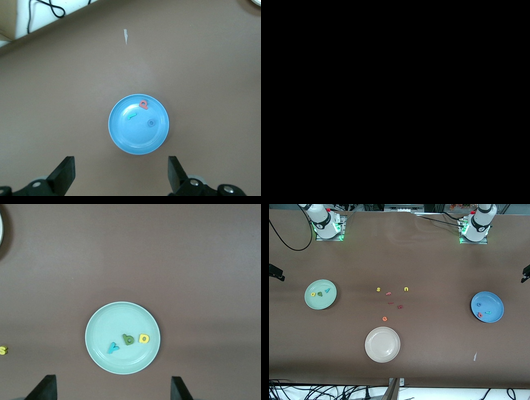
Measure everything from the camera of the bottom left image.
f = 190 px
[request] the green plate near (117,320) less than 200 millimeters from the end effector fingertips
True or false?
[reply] False
